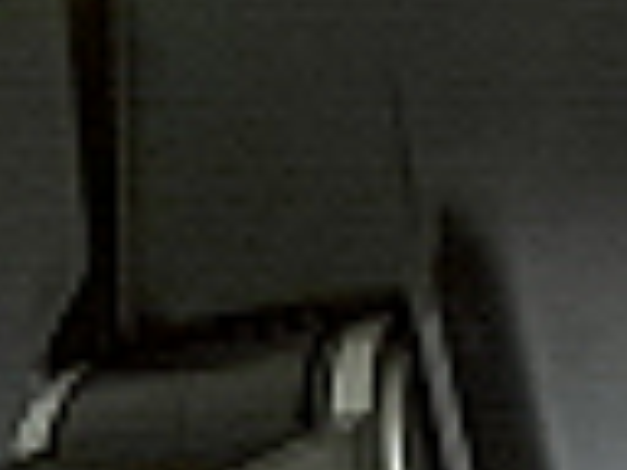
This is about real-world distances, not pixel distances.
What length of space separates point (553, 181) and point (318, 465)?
0.553 feet

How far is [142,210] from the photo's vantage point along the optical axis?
0.525m

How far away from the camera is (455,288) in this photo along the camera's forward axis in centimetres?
40.7

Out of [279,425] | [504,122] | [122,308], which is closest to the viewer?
[279,425]

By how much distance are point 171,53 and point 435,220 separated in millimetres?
213

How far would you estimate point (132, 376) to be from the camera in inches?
15.76

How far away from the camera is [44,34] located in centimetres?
52.1

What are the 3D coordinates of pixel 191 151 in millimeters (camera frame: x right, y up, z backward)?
(-71, 49, -517)

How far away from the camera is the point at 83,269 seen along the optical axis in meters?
0.498

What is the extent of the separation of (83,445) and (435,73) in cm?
23.1

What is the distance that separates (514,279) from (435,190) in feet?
0.177

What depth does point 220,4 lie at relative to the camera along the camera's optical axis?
20.62 inches

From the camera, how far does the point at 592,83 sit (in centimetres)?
39.9

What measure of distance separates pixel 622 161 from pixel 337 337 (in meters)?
0.150

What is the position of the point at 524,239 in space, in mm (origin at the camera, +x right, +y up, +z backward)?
(95, -2, -402)

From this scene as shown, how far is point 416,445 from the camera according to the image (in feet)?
1.175

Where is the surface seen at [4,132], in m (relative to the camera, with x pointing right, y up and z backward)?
(-0.184, 0.062, -0.527)

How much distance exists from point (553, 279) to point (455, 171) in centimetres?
6.6

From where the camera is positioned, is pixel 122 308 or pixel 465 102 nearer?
pixel 465 102

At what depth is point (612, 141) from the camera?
1.298 feet

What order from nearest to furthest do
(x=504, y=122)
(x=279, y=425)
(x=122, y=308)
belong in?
(x=279, y=425) < (x=504, y=122) < (x=122, y=308)

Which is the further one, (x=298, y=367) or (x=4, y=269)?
(x=4, y=269)
